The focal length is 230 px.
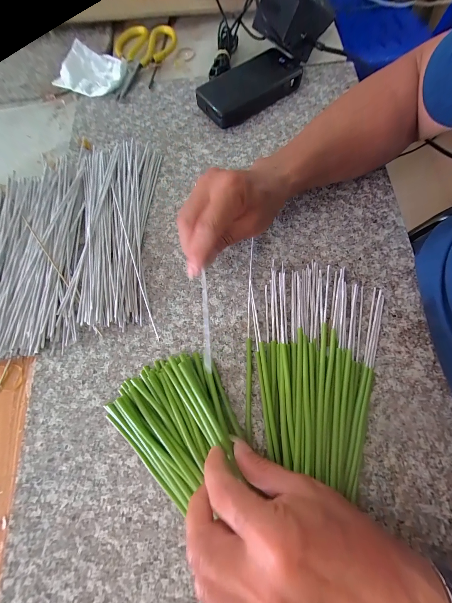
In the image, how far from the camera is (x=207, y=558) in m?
0.136

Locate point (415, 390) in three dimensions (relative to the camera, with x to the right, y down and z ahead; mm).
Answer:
(197, 92, 238)

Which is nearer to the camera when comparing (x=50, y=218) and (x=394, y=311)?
(x=394, y=311)

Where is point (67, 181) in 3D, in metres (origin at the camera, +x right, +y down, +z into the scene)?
(-0.216, -0.163, 0.312)

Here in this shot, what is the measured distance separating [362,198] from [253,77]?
23.7 centimetres

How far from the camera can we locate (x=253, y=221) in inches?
8.67

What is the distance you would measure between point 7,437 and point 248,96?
20.49 inches

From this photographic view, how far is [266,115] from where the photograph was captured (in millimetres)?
351

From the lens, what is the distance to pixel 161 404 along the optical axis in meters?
0.227

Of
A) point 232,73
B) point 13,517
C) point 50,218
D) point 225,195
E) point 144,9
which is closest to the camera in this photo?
point 225,195

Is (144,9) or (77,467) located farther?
(144,9)

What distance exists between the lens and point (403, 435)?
0.745ft

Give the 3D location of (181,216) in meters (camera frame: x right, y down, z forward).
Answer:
(-0.040, -0.077, 0.207)

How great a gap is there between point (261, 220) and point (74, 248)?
240mm

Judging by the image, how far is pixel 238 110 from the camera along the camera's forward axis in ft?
1.071

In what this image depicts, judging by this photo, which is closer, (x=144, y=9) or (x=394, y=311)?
(x=394, y=311)

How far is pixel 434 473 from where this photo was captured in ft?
0.715

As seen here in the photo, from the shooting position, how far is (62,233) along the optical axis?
286 mm

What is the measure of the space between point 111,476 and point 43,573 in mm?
93

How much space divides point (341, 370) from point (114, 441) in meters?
0.245

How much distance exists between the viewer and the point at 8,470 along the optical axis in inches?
9.56

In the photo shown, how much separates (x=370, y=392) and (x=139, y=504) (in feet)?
0.833

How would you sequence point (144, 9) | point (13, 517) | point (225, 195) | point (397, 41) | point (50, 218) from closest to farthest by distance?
point (225, 195), point (13, 517), point (50, 218), point (144, 9), point (397, 41)
